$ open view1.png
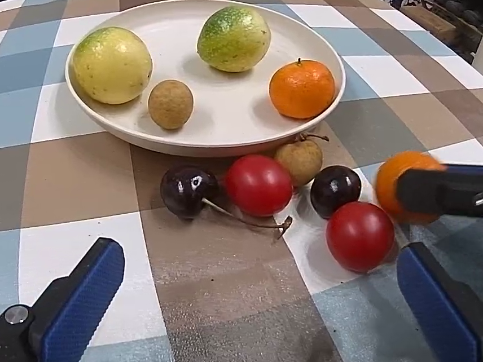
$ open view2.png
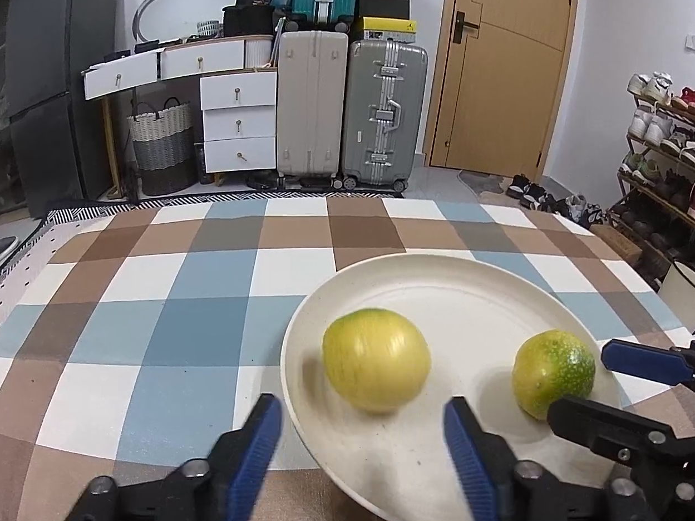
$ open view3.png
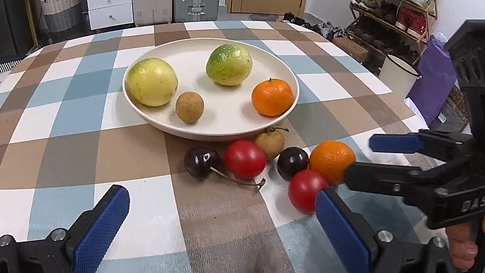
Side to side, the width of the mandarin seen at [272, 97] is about 1.7 inches.
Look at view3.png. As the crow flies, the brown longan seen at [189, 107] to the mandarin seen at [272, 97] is 3.1 inches.
